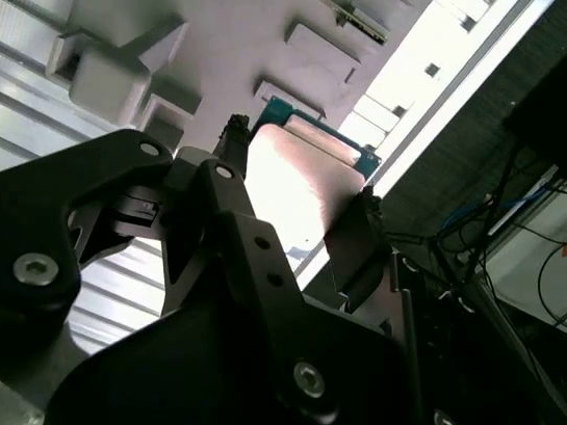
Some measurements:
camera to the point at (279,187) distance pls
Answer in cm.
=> Its depth is about 15.2cm.
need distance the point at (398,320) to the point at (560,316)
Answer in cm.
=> Approximately 172.3cm.
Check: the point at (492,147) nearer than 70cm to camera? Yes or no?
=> no
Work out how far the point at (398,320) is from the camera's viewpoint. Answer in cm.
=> Depth: 9.4cm.
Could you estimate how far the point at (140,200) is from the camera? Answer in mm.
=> Roughly 102mm from the viewpoint.
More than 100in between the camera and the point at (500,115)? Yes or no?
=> no
